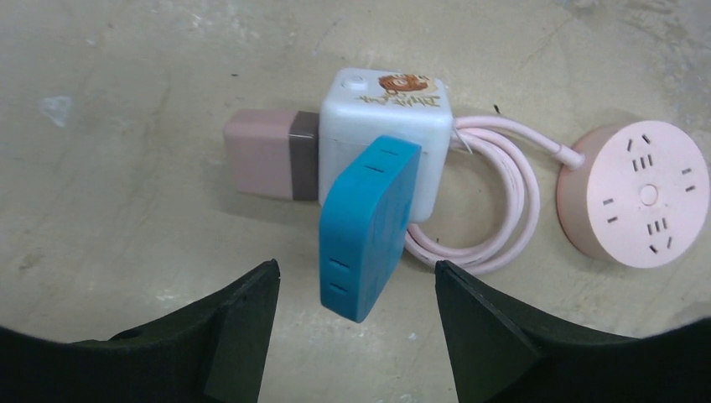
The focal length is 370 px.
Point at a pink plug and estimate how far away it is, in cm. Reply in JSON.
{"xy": [260, 153], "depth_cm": 16.9}
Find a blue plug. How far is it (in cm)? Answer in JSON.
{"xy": [365, 227], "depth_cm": 11.1}
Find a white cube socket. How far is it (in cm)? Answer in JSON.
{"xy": [381, 117], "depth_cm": 14.6}
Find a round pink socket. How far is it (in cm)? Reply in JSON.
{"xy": [646, 192], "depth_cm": 24.3}
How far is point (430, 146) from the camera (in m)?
0.150
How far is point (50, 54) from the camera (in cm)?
19.7
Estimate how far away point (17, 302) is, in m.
0.201
